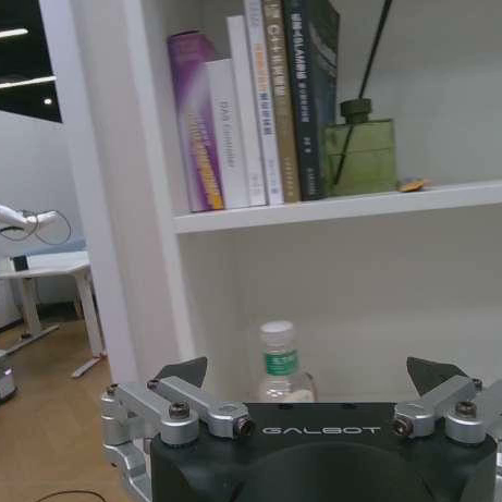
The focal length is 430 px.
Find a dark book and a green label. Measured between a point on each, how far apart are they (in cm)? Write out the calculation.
Dark book: at (311, 24), depth ≈ 48.6 cm
Green label: at (278, 364), depth ≈ 50.6 cm
Gap across the image ≈ 39.3 cm
Depth gap = 50.6 - 48.6 = 2.0 cm
Total distance = √(gap across the image² + depth gap²) = √(39.3² + 2.0²) = 39.4 cm
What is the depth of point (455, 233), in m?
0.669
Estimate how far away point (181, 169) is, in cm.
50.6
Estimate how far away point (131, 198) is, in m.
0.730
